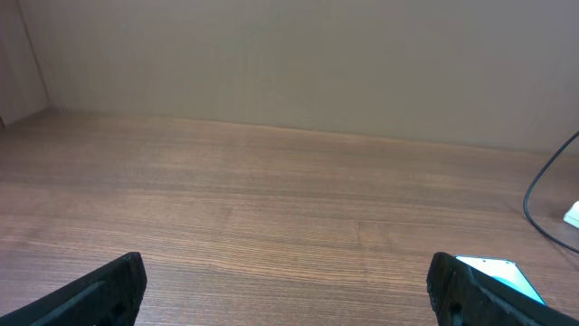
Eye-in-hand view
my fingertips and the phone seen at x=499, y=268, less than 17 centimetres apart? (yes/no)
No

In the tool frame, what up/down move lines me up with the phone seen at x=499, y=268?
17.2 centimetres down

